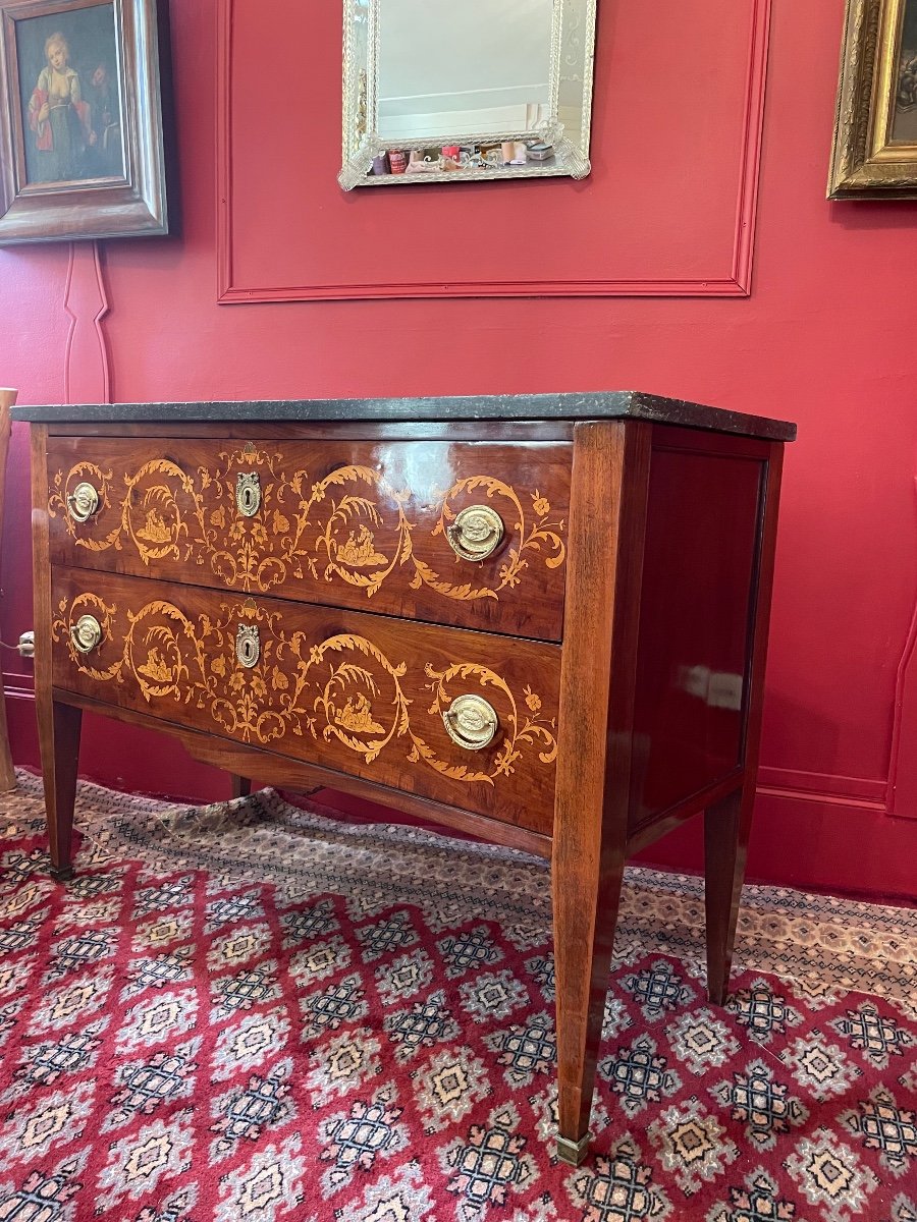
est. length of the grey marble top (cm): 112
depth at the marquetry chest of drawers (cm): 156
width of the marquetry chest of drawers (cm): 114
